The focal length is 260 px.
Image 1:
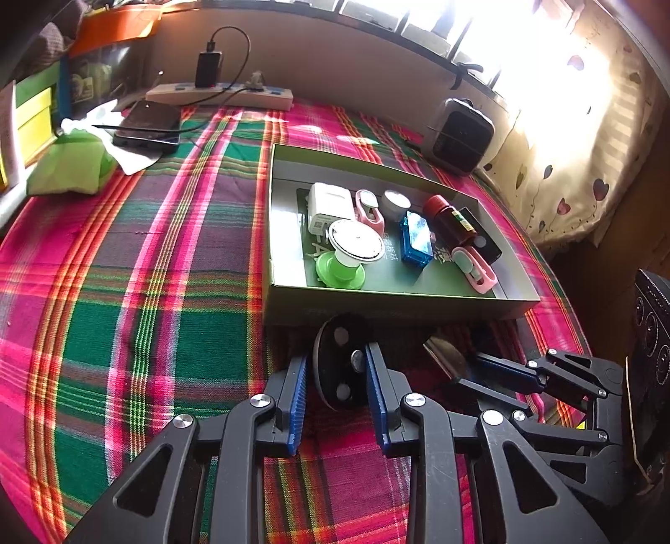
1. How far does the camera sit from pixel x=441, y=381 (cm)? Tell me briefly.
15 centimetres from the camera.
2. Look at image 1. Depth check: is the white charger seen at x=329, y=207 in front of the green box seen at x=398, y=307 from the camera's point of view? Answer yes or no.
No.
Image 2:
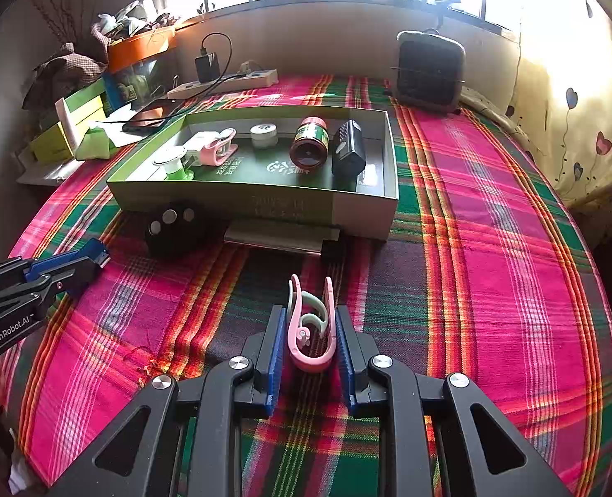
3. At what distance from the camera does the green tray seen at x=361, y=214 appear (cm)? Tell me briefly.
Roughly 15 centimetres from the viewpoint.
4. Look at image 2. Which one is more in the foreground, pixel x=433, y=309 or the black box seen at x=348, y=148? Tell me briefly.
That would be pixel x=433, y=309.
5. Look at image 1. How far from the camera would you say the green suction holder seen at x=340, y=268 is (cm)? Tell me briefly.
It's about 16 centimetres away.
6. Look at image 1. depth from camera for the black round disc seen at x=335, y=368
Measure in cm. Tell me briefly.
The depth is 11 centimetres.
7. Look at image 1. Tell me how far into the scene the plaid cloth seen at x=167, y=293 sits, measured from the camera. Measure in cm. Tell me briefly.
It's roughly 12 centimetres from the lens.
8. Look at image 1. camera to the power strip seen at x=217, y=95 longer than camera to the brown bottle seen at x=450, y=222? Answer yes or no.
Yes.
